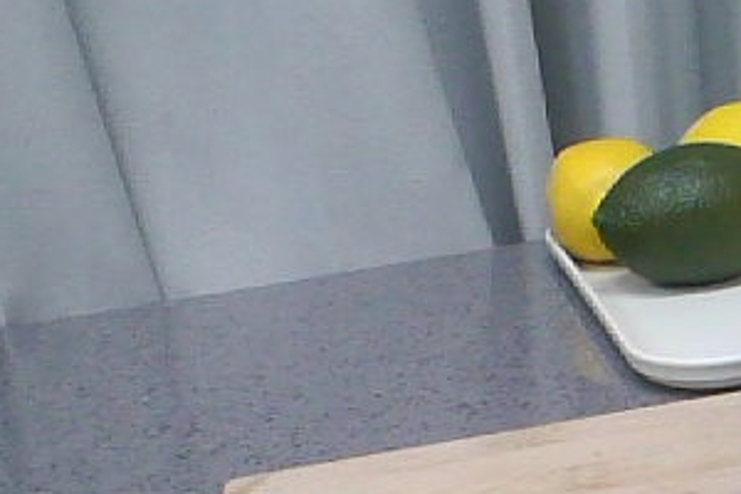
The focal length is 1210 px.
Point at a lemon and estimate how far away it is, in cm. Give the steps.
Position in the image: (586, 169)
Edge pixels: (568, 254), (608, 140)
Size in pixels = √((608 - 568)² + (254 - 140)²) = 121 px
Real size ≈ 6.0 cm
Distance = focal length · real size / size in pixels = 1210 · 6.0 / 121 = 60.0 cm
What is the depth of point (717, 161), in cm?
53.5
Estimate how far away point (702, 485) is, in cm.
33.6
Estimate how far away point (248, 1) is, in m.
0.64
